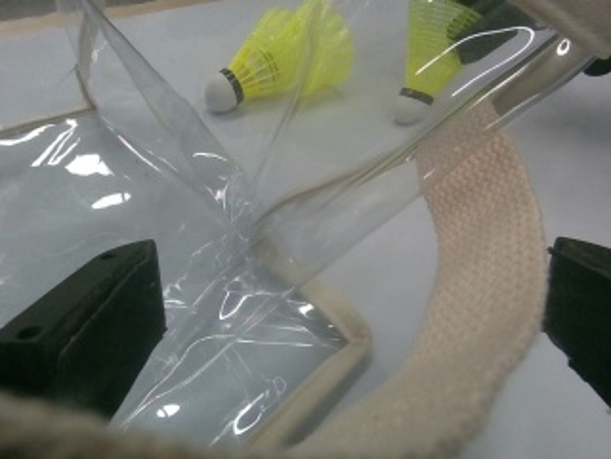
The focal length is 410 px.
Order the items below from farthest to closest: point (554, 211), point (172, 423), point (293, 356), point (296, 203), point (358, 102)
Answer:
point (358, 102) → point (554, 211) → point (296, 203) → point (293, 356) → point (172, 423)

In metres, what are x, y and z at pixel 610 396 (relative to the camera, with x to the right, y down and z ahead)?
(0.058, 0.032, 0.078)

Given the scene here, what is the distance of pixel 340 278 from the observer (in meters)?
0.20

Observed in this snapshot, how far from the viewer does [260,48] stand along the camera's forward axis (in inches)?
11.48

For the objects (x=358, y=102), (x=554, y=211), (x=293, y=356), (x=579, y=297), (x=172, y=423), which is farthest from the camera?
(x=358, y=102)

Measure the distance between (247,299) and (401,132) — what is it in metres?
0.19

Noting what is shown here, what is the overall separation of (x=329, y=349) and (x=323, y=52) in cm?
23.0

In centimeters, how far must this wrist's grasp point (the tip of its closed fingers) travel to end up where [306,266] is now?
8.8

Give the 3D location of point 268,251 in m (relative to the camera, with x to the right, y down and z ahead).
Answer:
(-0.018, 0.011, 0.203)

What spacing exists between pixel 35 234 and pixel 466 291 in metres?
0.19

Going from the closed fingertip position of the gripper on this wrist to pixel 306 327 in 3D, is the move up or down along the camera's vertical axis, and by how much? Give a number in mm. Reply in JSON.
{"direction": "down", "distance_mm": 34}

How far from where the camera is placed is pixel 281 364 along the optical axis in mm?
157

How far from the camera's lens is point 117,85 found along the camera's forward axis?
0.31 metres

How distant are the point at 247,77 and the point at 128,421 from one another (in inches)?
8.78

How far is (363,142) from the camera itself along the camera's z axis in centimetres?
28.7

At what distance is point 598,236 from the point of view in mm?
243

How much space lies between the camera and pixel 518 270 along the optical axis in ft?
0.26

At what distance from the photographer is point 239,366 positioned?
15.5cm

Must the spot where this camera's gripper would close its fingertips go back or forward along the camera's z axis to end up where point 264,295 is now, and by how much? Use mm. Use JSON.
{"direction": "forward", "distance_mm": 64}

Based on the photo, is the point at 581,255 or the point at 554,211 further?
the point at 554,211

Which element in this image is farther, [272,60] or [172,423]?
[272,60]

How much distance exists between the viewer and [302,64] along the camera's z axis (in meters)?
0.30

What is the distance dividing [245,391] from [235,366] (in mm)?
10

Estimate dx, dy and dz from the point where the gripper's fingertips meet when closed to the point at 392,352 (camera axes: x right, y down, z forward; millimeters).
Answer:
(24, 44, 57)

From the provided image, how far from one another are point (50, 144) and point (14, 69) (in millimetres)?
112

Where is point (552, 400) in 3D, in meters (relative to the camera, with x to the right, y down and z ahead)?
(0.099, 0.068, 0.163)

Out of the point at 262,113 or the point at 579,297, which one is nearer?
the point at 579,297
